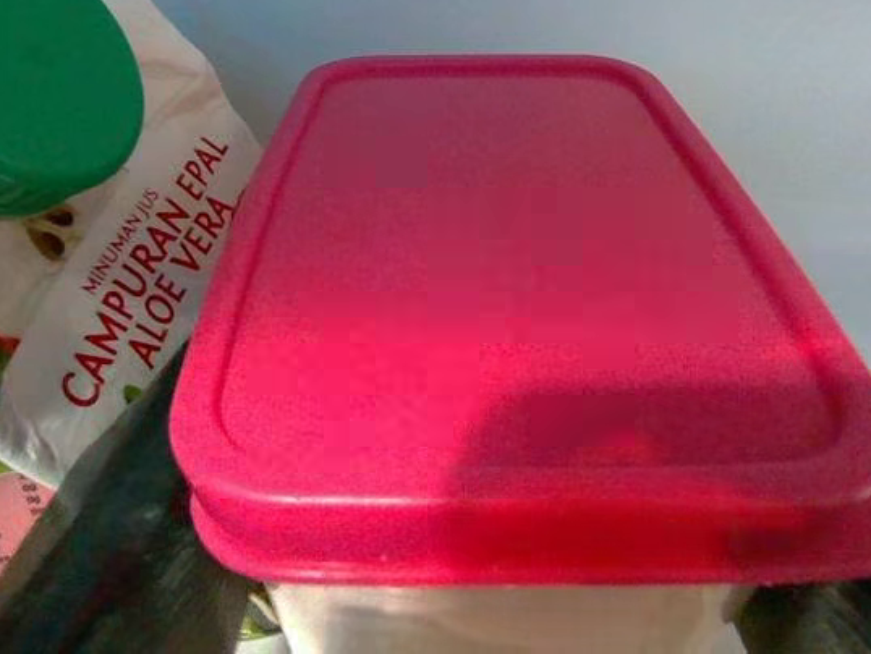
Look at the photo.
Edge to edge, how wide is the pink-red lid, in centimetres?
6.0

If I'm looking through this camera, how far away is the pink-red lid, in centimetres?
6.2

how far apart the pink-red lid and the green screw cap
I need it in centimetres.
6.0

